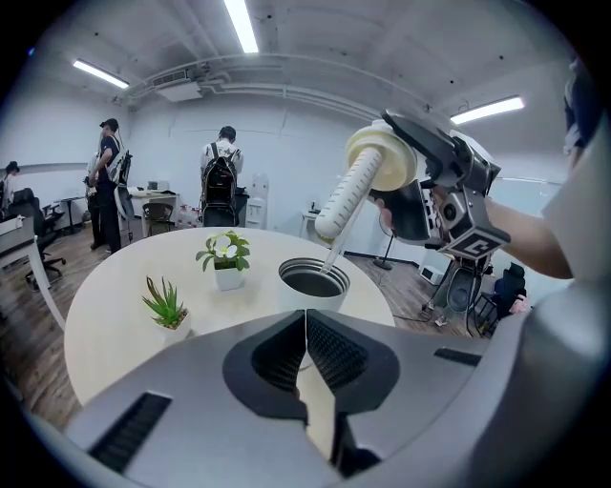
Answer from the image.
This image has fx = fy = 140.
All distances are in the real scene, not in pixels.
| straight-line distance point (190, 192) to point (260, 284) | 3.05 m |
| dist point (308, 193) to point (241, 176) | 1.32 m |
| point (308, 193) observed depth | 2.66 m |
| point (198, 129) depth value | 2.01 m |
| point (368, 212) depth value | 2.85 m |
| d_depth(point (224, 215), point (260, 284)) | 0.90 m |
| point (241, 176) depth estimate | 2.43 m |
